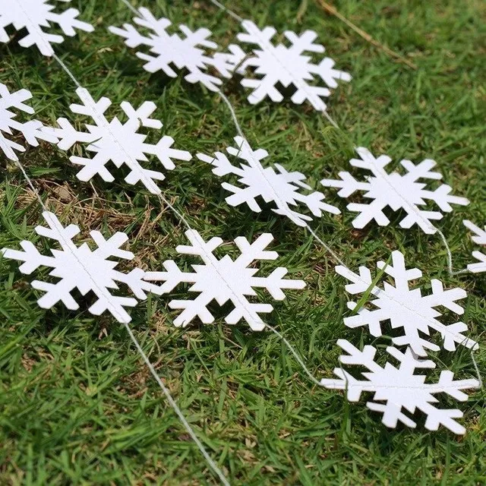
<question>How long is the paper snowflake cutout at 225,280 in reality?</question>
<answer>around 2.9 in</answer>
